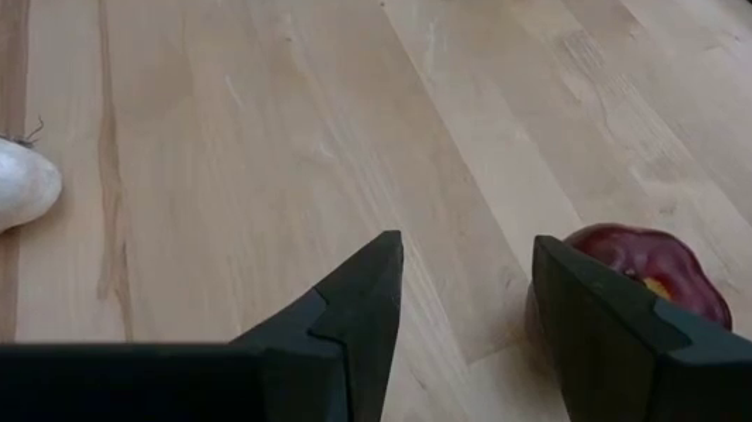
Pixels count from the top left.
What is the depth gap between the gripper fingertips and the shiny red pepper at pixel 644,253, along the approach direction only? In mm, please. About 51 mm
